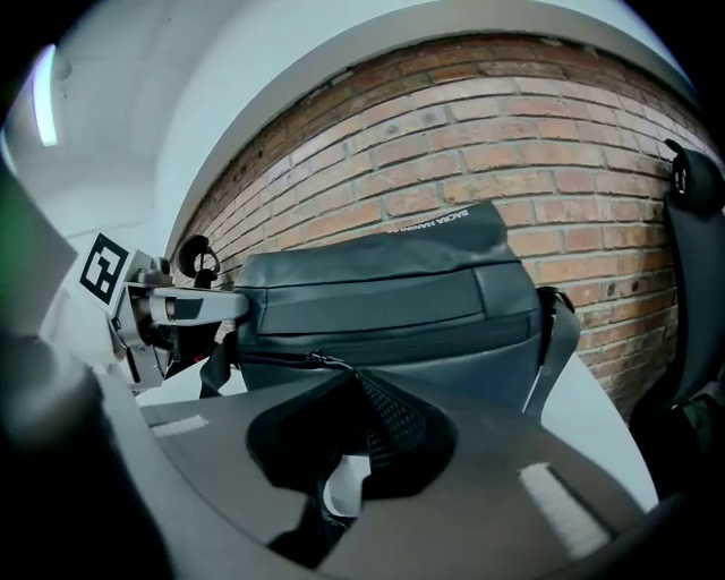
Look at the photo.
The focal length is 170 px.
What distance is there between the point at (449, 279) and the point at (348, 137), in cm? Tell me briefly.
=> Roughly 43.3 cm.
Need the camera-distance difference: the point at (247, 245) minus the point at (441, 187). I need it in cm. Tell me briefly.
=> 30.4 cm.
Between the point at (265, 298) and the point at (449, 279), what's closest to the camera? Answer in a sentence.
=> The point at (449, 279) is the nearer one.
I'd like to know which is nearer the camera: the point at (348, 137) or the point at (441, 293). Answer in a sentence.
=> The point at (441, 293) is nearer.
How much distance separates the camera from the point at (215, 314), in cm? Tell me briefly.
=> 13.6 cm from the camera.
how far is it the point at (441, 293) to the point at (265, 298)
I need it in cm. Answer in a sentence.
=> I get 16.9 cm.
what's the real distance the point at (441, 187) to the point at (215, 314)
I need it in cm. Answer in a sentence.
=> That's roughly 41.0 cm.
